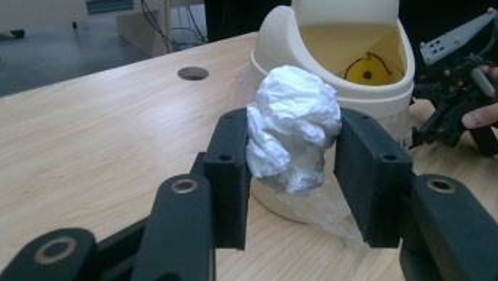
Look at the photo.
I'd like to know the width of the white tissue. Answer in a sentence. I'd put it at 0.028 meters.
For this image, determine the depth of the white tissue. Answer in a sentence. It's roughly 0.094 meters from the lens.
